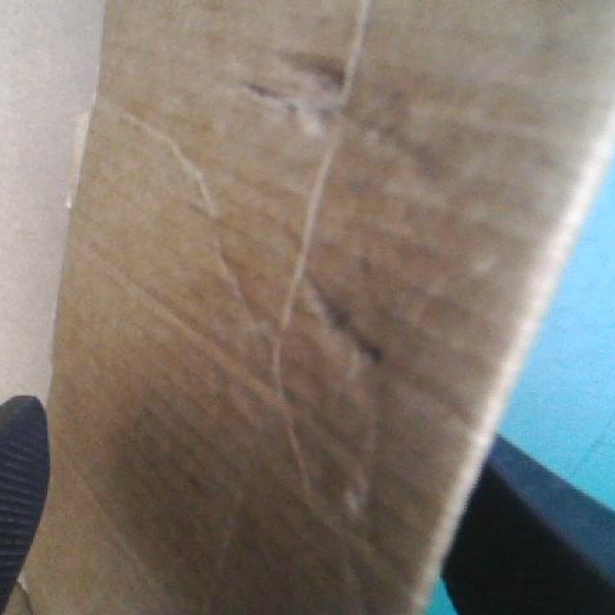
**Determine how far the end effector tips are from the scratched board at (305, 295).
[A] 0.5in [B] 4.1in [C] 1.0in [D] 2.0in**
[D]

